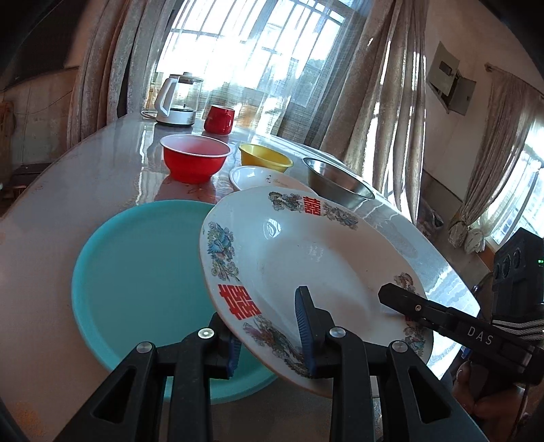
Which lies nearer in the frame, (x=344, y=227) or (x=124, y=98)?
(x=344, y=227)

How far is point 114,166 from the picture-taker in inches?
10.03

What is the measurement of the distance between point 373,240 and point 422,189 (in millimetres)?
2391

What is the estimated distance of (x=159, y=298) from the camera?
0.14m

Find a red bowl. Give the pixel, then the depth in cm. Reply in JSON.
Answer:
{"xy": [193, 157], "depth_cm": 24.2}

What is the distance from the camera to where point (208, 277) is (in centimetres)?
9.2

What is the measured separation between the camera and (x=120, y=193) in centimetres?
21.1

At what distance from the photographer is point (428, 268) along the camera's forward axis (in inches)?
14.19

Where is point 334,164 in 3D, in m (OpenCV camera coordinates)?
(0.278, -0.305, 0.812)

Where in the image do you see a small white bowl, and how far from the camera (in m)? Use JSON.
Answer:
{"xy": [261, 179], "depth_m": 0.349}

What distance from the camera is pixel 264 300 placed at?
120 millimetres

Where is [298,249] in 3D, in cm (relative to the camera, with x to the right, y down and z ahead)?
(2.4, 1.1, 17.1)

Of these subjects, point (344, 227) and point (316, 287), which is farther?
point (344, 227)

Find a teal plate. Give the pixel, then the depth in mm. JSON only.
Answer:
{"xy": [139, 282], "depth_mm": 138}

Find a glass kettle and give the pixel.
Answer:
(177, 100)

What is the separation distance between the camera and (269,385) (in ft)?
0.38

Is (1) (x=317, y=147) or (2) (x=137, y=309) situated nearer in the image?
(2) (x=137, y=309)

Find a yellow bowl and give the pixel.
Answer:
[265,157]

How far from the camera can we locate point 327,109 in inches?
39.56

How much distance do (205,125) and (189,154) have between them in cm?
38.9

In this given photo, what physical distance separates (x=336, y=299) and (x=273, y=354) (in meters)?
0.09

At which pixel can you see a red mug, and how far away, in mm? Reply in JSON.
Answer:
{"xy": [219, 119], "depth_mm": 520}

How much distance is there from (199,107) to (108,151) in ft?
2.53
